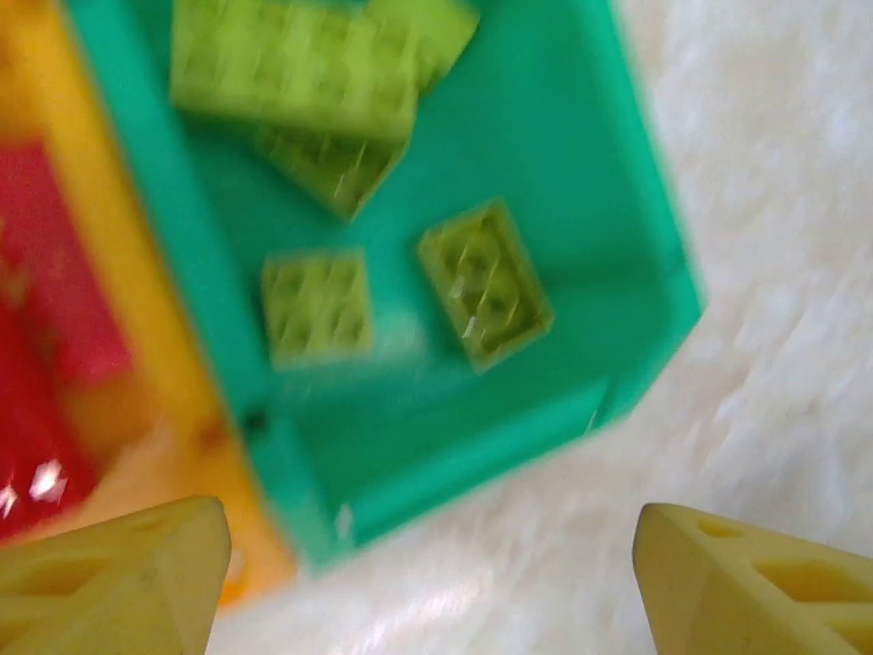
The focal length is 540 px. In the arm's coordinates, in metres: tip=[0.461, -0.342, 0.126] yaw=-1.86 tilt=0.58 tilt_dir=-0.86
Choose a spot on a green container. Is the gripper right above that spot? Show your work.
Green container: pixel (364, 444)
Spot straight below the gripper: (346, 444)
Error right in the image ≈ 0.007 m
Error up in the image ≈ -0.001 m
Image right, in the arm's axes = (cos(yaw), sin(yaw)) = (cos(-1.86), sin(-1.86)) = (-0.285, -0.958)
Image up, in the arm's axes = (-sin(yaw), cos(yaw)) = (0.958, -0.285)
Move = error right · image right + error up · image up = 0.007 · (-0.285, -0.958) + (-0.001) · (0.958, -0.285) = (-0.003, -0.006) m
New position = tip + move = (0.461, -0.342) + (-0.003, -0.006) = (0.458, -0.348) m
Distance to move = √((-0.003)² + (-0.006)²) = 0.007 m
Lined up (within 0.02 m)? 0.007 < 0.02, so yes
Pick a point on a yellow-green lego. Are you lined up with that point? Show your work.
Yellow-green lego: pixel (474, 258)
Spot straight below the gripper: (346, 444)
Error right in the image ≈ 0.042 m
Error up in the image ≈ 0.062 m
Image right, in the arm's axes = (cos(yaw), sin(yaw)) = (cos(-1.86), sin(-1.86)) = (-0.285, -0.958)
Image up, in the arm's axes = (-sin(yaw), cos(yaw)) = (0.958, -0.285)
Move = error right · image right + error up · image up = 0.042 · (-0.285, -0.958) + 0.062 · (0.958, -0.285) = (0.047, -0.058) m
New position = tip + move = (0.461, -0.342) + (0.047, -0.058) = (0.508, -0.400) m
Distance to move = √(0.047² + (-0.058)²) = 0.075 m
Lined up (within 0.02 m)? 0.075 ≥ 0.02, so no
